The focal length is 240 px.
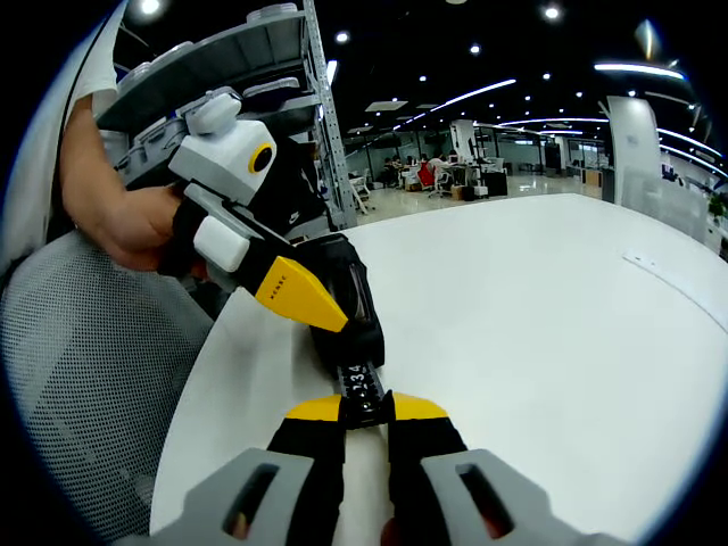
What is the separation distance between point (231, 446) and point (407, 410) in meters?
0.121

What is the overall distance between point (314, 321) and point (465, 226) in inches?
15.13

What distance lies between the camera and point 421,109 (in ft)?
15.356

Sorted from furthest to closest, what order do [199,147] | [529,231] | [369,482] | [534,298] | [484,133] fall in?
[484,133]
[529,231]
[534,298]
[199,147]
[369,482]

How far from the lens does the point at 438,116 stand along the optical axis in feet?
16.455

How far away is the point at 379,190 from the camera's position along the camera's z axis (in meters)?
5.663

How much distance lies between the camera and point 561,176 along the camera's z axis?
4.356 m

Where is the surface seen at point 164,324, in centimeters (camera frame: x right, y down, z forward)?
(-22.1, 4.7, 18.9)

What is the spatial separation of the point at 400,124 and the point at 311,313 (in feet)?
21.870

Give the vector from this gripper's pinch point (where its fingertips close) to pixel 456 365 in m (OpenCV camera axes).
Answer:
(0.057, -0.004, 0.025)

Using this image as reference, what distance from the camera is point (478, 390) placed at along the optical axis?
0.419 ft

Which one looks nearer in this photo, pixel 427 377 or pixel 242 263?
pixel 242 263

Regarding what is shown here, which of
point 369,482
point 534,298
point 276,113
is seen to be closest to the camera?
point 369,482

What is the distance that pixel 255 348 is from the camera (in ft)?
0.678

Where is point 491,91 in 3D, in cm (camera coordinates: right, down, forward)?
(275.9, -422.1, 355.1)

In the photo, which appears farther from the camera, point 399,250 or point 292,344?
point 399,250

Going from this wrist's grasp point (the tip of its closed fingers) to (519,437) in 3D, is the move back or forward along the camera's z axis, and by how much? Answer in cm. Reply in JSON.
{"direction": "back", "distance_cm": 3.5}

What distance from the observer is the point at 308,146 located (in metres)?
1.005

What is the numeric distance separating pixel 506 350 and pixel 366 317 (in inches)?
4.16

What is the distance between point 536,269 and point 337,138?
891 mm

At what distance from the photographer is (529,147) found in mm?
4553

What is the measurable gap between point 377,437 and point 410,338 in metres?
0.089

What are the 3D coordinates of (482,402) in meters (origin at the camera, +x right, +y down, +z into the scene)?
(0.069, 0.072, 0.119)

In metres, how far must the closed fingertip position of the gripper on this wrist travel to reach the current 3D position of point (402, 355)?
0.051

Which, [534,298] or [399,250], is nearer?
[534,298]

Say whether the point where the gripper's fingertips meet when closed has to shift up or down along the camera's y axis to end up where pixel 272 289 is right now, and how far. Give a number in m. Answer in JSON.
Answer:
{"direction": "up", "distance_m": 0.057}

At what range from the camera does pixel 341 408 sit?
0.304ft
